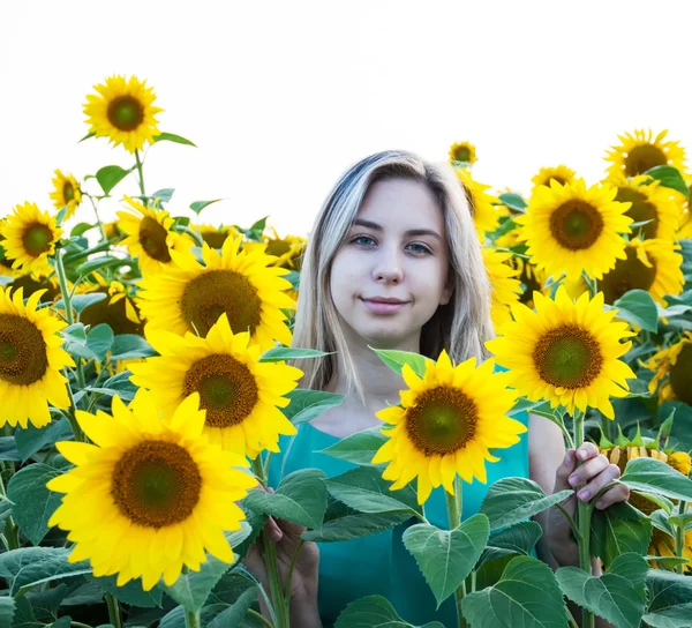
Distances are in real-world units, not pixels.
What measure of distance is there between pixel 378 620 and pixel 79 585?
1121mm

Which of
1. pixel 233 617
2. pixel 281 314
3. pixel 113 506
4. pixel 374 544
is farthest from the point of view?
pixel 374 544

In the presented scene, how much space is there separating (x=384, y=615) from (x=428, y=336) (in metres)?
1.19

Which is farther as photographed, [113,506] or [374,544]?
[374,544]

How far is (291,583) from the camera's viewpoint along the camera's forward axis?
4.79ft

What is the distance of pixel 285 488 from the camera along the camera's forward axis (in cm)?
125

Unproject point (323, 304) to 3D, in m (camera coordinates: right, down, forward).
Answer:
(-0.05, -0.02, 2.34)

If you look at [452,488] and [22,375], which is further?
[22,375]

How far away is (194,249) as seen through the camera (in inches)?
96.2

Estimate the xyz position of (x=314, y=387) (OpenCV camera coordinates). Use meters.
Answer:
(-0.08, 0.18, 2.39)

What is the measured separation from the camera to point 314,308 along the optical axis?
93.4 inches

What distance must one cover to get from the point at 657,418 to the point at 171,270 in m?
1.85

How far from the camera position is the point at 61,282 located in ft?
8.02

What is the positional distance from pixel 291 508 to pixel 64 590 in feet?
2.70

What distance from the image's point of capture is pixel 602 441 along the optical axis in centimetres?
183

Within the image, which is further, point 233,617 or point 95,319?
point 95,319

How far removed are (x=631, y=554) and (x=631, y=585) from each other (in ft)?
0.16

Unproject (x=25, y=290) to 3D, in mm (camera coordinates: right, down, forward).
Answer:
(-1090, -81, 3268)

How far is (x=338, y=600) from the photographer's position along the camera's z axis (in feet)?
6.65

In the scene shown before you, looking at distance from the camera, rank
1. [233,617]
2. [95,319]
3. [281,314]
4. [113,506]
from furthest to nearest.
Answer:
[95,319] → [281,314] → [233,617] → [113,506]

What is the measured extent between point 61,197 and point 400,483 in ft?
9.76

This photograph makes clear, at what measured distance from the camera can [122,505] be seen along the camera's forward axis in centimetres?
108

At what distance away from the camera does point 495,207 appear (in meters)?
3.47
